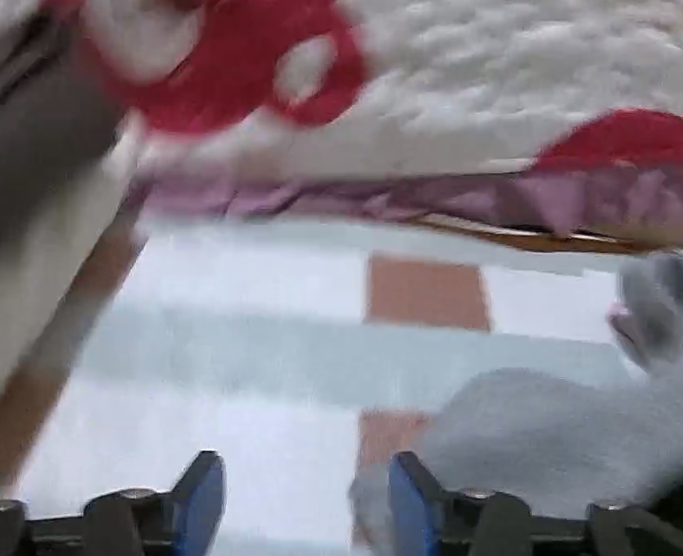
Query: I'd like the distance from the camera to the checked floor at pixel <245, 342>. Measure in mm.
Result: about 329 mm
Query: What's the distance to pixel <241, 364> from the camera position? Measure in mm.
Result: about 314 mm
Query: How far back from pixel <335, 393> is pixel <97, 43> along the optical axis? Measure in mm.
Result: about 71 mm
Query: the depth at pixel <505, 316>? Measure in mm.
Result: about 350 mm
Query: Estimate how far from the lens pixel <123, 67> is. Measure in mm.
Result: about 376 mm
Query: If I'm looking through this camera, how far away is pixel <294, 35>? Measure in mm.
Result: about 363 mm
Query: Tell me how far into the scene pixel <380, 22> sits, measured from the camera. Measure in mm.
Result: about 358 mm
